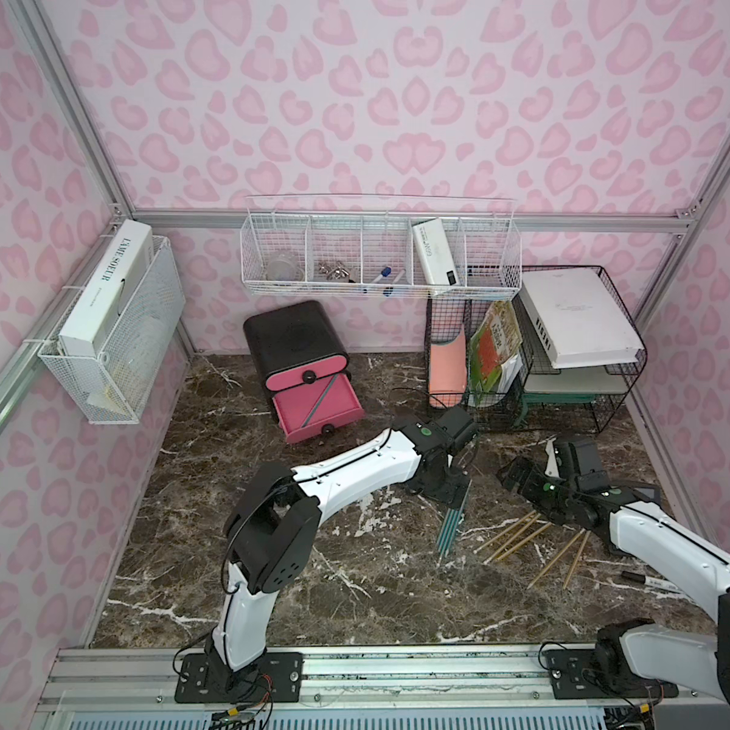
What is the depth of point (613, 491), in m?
0.65
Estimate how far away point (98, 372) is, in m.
0.71
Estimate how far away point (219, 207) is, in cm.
96.3
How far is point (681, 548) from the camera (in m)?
0.52
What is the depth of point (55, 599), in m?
0.78
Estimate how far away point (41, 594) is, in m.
0.75
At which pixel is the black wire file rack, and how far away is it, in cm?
(479, 361), 111.0 cm
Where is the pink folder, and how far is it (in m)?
(447, 362), 1.112 m
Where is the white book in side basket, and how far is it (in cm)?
(100, 307), 69.4 cm
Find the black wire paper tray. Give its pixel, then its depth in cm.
(606, 385), 92.3 cm
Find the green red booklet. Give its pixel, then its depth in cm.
(497, 348), 103.4 cm
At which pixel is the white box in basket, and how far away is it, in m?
(437, 259), 0.935 m
